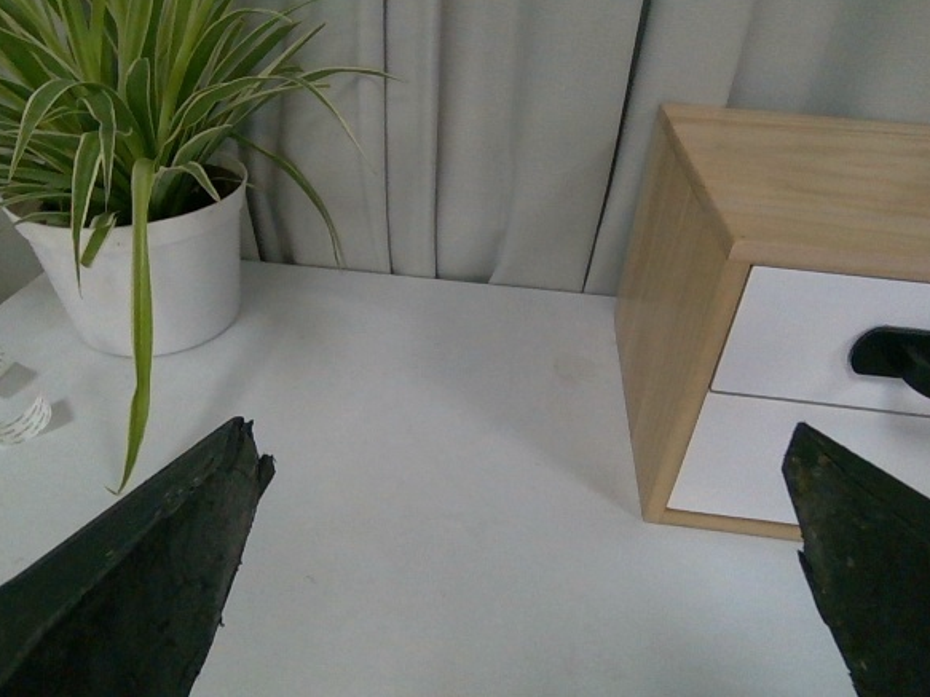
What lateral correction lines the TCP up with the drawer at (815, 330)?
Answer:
Estimate: 17.4 cm right.
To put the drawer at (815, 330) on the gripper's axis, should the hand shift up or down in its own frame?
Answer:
The gripper should go down.
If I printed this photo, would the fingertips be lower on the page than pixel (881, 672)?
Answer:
No.
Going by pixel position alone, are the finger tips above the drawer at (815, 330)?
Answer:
No.
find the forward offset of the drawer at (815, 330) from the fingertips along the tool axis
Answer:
The drawer at (815, 330): 19.8 cm.
